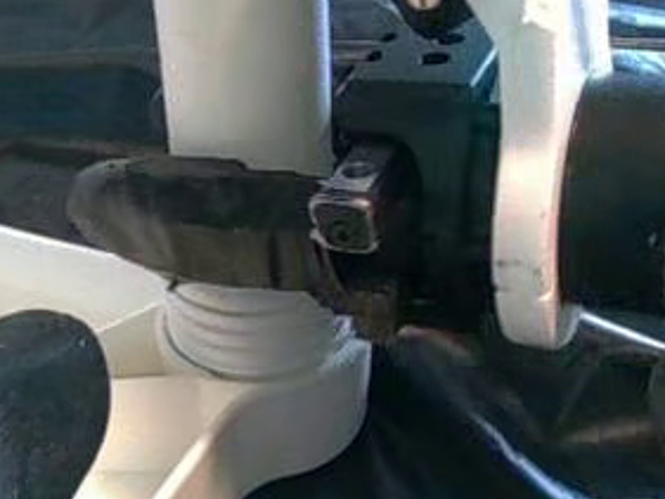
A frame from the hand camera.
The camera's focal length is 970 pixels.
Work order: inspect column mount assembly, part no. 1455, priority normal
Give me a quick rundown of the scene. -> A close-up of what looks like a mechanical assembly, with a pale cylindrical column rising from a pale base. A dark sleeve-like piece runs across the column next to a small squarish metallic part, and a pale curved bracket sits against a black rounded part on the right. Dark, shiny material fills much of the background.
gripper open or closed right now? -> Can't tell from this view
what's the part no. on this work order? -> The part number is 1455.
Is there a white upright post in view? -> Yes, there is
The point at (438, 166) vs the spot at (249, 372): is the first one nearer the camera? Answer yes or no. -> yes
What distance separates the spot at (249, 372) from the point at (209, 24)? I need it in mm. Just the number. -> 80
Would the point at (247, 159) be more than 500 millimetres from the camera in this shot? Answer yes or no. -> no
